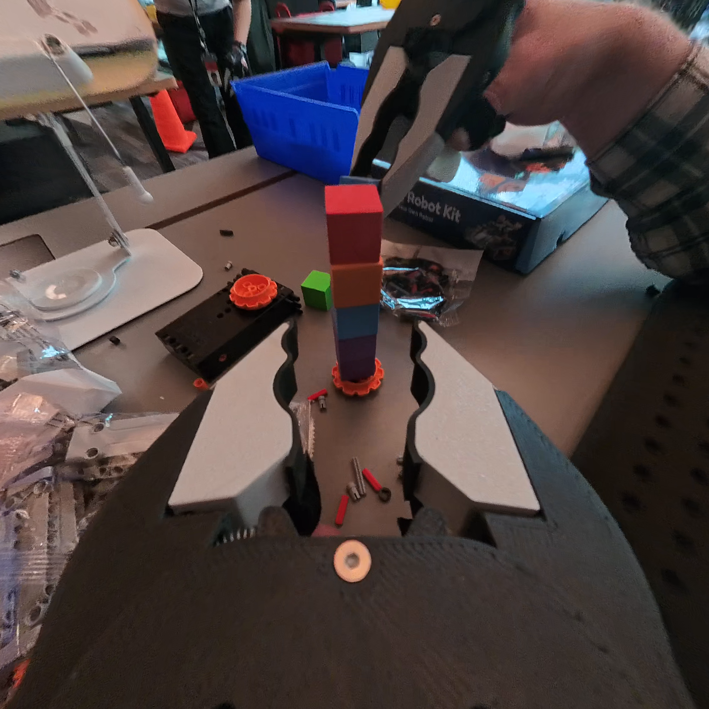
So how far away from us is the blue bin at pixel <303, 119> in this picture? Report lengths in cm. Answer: 41.5
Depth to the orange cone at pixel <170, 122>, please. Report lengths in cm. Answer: 252.7
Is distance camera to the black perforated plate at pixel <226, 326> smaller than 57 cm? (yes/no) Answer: Yes.
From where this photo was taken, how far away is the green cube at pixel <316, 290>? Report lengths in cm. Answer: 27.2
